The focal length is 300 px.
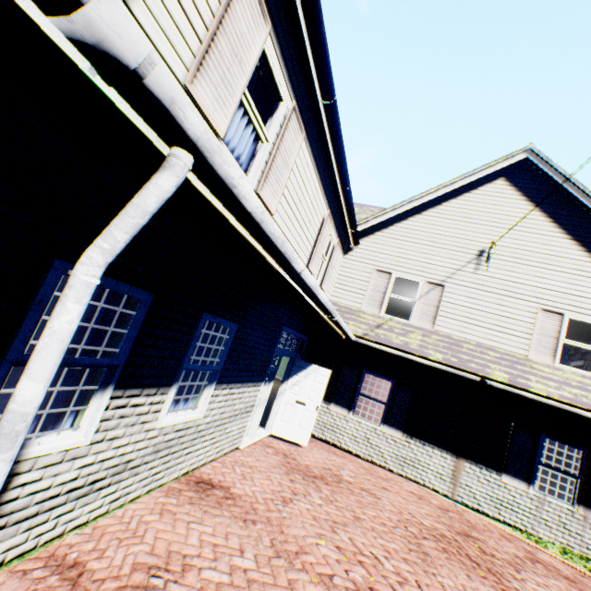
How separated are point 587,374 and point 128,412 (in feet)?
36.7

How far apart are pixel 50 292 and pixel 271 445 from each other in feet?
22.8

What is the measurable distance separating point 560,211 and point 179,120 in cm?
1234

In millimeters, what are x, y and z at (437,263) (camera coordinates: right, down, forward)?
(4846, -1089, 10102)

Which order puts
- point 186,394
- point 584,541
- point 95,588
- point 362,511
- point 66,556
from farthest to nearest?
1. point 584,541
2. point 362,511
3. point 186,394
4. point 66,556
5. point 95,588

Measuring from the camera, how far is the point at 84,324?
2.99 m

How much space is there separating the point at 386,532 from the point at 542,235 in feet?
31.8

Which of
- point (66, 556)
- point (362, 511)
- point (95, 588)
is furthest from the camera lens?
point (362, 511)

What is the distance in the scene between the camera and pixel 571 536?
752 cm

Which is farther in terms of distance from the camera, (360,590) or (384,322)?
(384,322)

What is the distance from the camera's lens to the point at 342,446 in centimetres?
947

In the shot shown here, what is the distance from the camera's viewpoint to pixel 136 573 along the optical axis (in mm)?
2867

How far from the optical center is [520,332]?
8.94 metres

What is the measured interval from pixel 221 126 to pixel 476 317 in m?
9.31

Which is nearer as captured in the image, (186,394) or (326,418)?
(186,394)

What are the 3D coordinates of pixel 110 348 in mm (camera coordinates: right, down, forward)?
(-1953, 560, 3117)

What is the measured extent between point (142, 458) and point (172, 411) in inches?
30.1

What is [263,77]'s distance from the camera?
4535 mm

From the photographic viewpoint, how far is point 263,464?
639cm

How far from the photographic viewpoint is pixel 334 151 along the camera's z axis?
6410 millimetres

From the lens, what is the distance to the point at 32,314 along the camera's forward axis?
7.11 feet

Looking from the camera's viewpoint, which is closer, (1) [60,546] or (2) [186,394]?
(1) [60,546]

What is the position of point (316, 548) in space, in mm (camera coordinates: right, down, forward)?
(293, 3566, 4172)
